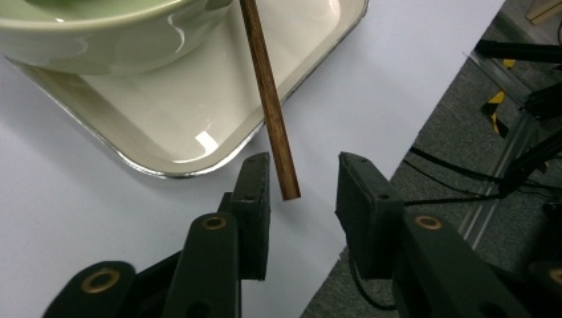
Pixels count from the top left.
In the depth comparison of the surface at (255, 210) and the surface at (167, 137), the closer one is the surface at (255, 210).
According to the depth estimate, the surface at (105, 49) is 3in from the camera.
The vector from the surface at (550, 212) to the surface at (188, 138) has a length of 51in.
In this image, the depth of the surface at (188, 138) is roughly 5in.
